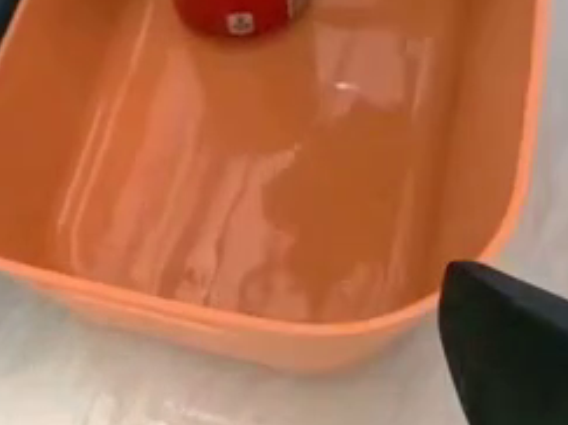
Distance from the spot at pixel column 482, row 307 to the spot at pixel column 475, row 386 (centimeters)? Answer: 1.1
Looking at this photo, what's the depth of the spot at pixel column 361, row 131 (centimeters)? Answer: 33.7
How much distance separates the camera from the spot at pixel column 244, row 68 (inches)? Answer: 13.9
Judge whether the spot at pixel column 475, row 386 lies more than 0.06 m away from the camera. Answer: Yes.
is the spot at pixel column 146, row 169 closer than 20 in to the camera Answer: Yes.
